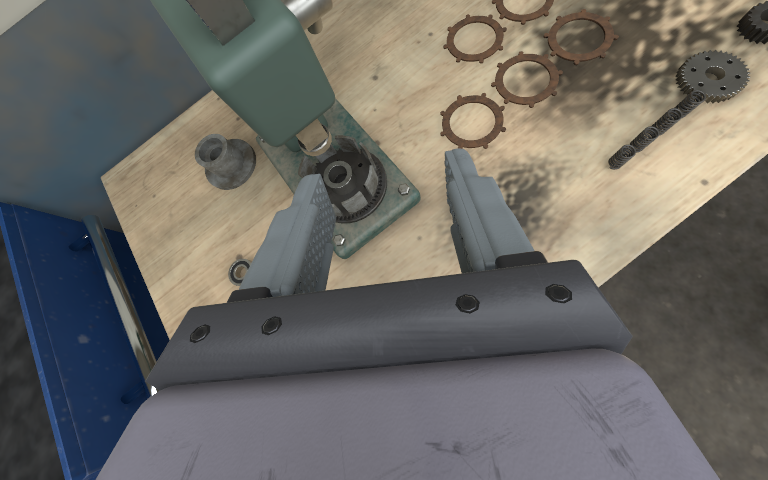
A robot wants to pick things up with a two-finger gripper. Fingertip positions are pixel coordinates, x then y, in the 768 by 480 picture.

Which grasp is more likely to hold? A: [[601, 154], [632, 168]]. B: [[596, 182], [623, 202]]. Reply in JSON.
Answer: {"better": "A", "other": "misses"}

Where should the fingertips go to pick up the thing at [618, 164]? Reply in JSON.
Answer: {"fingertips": [[603, 151], [630, 171]]}

